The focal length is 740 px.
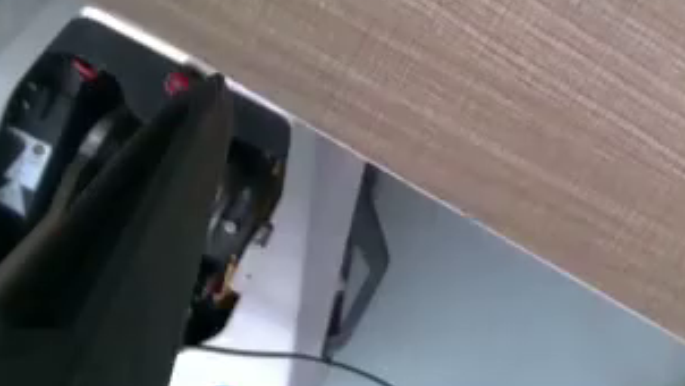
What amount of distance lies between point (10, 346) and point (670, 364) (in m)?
1.229

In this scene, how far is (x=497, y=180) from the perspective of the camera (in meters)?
0.282

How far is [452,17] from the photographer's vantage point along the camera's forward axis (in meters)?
0.270

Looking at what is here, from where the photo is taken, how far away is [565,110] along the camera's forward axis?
0.272 metres

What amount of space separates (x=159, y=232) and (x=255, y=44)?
0.195 metres

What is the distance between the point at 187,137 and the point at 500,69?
18.4 cm

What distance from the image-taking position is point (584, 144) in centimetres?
27.3

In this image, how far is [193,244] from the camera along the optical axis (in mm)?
114

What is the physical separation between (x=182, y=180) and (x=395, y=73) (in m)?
0.182

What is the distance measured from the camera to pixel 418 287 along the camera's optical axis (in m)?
1.163

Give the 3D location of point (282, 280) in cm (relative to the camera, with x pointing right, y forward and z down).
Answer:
(-6.3, 84.8, 9.5)

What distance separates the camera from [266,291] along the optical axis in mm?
852

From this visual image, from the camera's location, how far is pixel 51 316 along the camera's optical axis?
0.276 ft

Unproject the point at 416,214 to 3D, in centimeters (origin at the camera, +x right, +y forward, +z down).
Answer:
(11.4, 113.2, 3.2)

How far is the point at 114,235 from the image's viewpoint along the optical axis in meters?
0.094

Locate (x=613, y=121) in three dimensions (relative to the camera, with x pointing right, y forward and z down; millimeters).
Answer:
(103, 270, -27)

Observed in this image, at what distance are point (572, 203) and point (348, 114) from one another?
0.093 meters

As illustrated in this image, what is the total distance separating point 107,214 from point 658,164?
0.752ft
